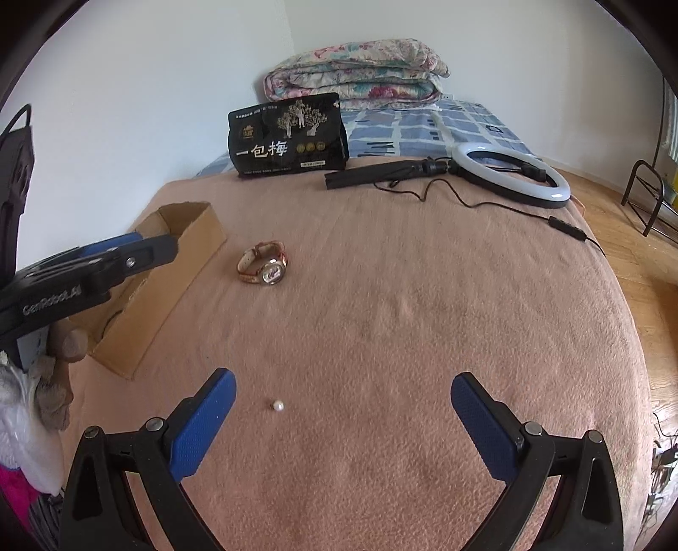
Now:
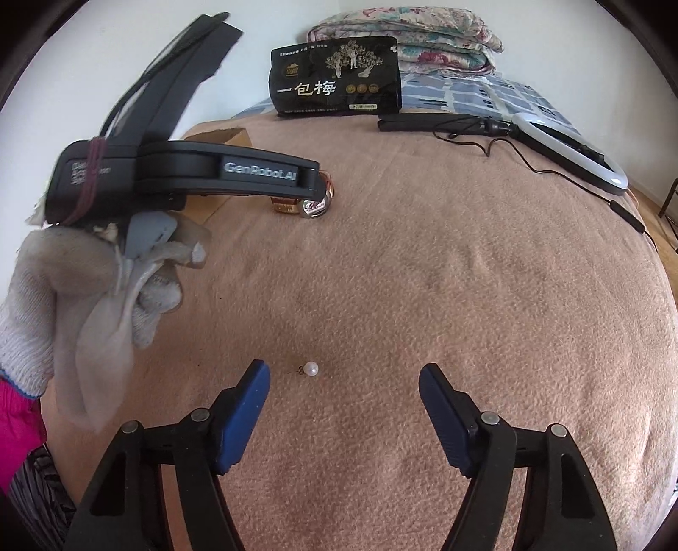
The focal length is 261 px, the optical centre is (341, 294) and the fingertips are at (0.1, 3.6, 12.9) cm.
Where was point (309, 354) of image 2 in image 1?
[276, 395]
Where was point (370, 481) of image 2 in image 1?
[328, 481]
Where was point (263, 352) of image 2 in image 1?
[244, 396]
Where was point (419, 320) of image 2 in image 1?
[353, 363]
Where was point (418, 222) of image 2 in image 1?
[355, 281]
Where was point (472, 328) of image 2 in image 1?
[396, 365]
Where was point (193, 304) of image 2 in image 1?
[186, 363]
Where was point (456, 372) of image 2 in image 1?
[384, 399]
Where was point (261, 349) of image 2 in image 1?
[242, 394]
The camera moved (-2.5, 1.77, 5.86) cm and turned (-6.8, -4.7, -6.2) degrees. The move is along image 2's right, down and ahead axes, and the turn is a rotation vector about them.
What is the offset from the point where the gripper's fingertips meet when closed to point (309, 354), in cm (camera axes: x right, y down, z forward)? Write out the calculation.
Match in image 1: (276, 395)
Lens distortion: too large to triangulate
Depth by eye ≈ 15.5 cm
Right of the camera = (x - centre x) × depth / focal length = (309 - 341) × 15.5 / 261 = -1.9 cm
Down from the camera = (y - centre y) × depth / focal length = (354 - 294) × 15.5 / 261 = 3.6 cm
From the fingertips = (right, down, depth) - fingertips = (-1.9, 3.6, 15.5) - (0.1, 3.6, 12.9) = (-2.0, 0.0, 2.6) cm
Between the fingers? no
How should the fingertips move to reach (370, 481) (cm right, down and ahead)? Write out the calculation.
Match in image 1: (328, 481)
Lens distortion: too large to triangulate
Depth by eye ≈ 10.9 cm
Right of the camera ≈ 1.5 cm
Down from the camera ≈ 9.7 cm
From the fingertips = (right, down, depth) - fingertips = (1.5, 9.7, 10.9) - (0.1, 3.6, 12.9) = (1.4, 6.1, -2.0) cm
Between the fingers? no
